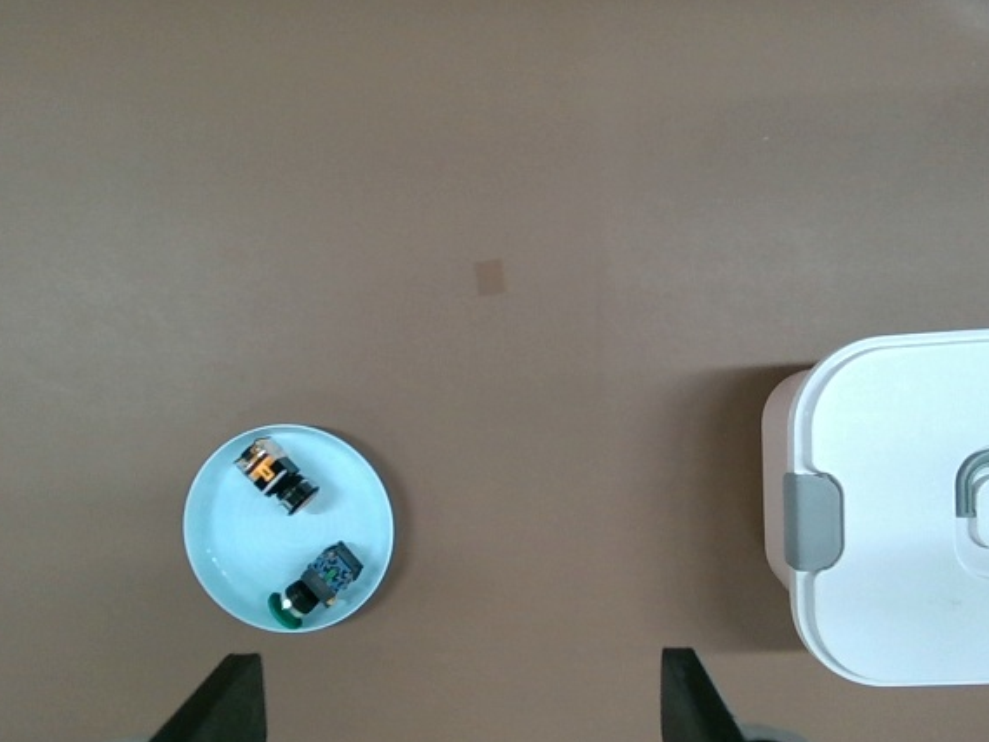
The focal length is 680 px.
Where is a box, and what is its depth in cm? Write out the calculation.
Position in the image: (929, 506)
Opposite edges: (910, 334), (910, 685)
Size in the image = 685 - 334 = 351 px
Physical size ≈ 23.4 cm
Distance = focal length * physical size / size in the image = 680 * 23.4 / 351 = 45.3 cm
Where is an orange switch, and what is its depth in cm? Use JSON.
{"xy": [275, 475], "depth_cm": 57.0}
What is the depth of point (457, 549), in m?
0.608
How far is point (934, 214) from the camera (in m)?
0.580
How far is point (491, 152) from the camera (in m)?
0.586
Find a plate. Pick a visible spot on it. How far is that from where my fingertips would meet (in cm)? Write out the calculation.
Where the fingertips would meet: pixel (467, 665), depth ≈ 16.4 cm
Plate: pixel (225, 543), depth ≈ 61.1 cm
Ahead = object depth - fingertip depth = 61.1 - 16.4 = 44.7 cm
Right of the fingertips ≈ -24.9 cm
Down from the fingertips ≈ 5.8 cm
Distance = sqrt(ahead^2 + right^2 + down^2) = sqrt(44.7^2 + (-24.9)^2 + 5.8^2) = 51.5 cm
